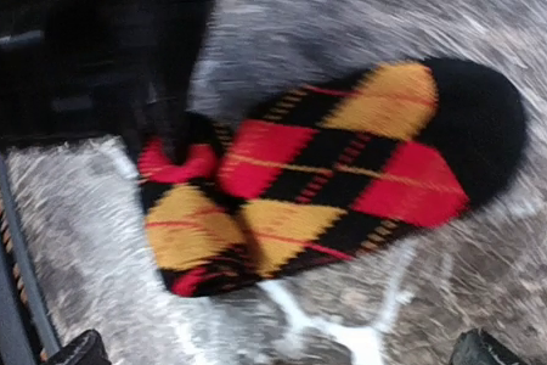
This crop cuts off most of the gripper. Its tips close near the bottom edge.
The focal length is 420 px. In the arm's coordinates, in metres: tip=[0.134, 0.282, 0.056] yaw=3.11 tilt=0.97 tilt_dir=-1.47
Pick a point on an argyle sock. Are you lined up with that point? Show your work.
Argyle sock: pixel (350, 163)
Going straight down, the gripper lands at: (311, 360)
Offset right in the picture ≈ 0.019 m
Offset up in the picture ≈ 0.075 m
Picture right, in the arm's axes = (cos(yaw), sin(yaw)) = (cos(3.11), sin(3.11)) = (-1.000, 0.032)
Picture up, in the arm's axes = (-sin(yaw), cos(yaw)) = (-0.032, -1.000)
Move = offset right * picture right + offset up * picture up = 0.019 * (-1.000, 0.032) + 0.075 * (-0.032, -1.000) = (-0.021, -0.074) m
Target = tip + move = (0.134, 0.282) + (-0.021, -0.074) = (0.113, 0.208) m
Length of the move = sqrt((-0.021)^2 + (-0.074)^2) = 0.077 m
Lined up (within 0.02 m)? 0.077 >= 0.02, so no
